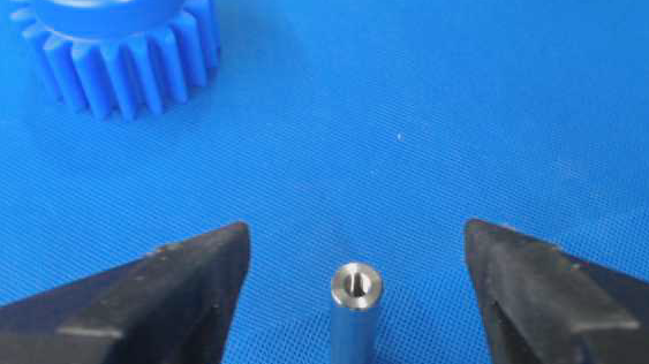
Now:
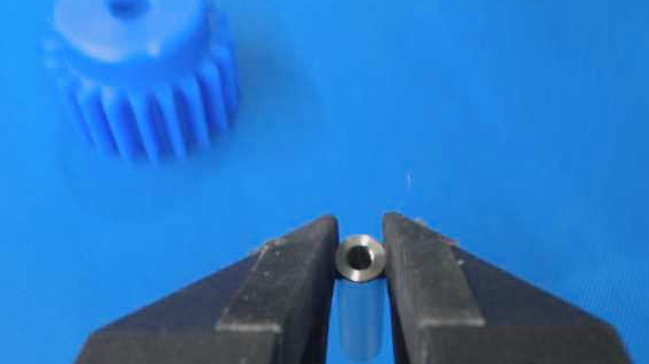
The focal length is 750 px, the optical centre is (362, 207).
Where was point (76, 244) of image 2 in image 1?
[45, 202]
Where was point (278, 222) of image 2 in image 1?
[255, 182]
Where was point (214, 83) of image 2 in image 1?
[192, 37]
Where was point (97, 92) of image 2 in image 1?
[65, 43]
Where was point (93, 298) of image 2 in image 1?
[61, 257]
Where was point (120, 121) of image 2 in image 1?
[91, 75]
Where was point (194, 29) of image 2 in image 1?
out of view
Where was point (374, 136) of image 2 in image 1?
[358, 95]
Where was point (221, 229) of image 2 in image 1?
[196, 189]
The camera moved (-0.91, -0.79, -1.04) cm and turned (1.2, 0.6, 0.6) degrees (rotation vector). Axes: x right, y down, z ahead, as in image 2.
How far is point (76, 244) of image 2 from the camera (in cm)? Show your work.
Same point in image 1: (45, 202)
Lens distortion: small
Without the rotation = (45, 202) rotated by (-1.2, -0.6, -0.6) degrees = (36, 221)
Shift in x = 36 - 76 = -40 px
Pixels from centre = 36 - 362 = -326 px
Depth = (focal length · move right - pixels from centre · move ahead) / shift = (750 · (-0.91) - (-326) · (-1.04)) / (-40) = (-682.5 - 339.04) / (-40) = -1021.54 / (-40) = 25.5 cm
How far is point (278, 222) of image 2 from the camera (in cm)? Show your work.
Same point in image 1: (255, 182)
Lens distortion: small
Without the rotation = (255, 182) rotated by (-1.2, -0.6, -0.6) degrees = (247, 199)
Shift in x = 247 - 278 = -31 px
Pixels from centre = 247 - 362 = -115 px
Depth = (focal length · move right - pixels from centre · move ahead) / shift = (750 · (-0.91) - (-115) · (-1.04)) / (-31) = (-682.5 - 119.6) / (-31) = -802.1 / (-31) = 25.9 cm
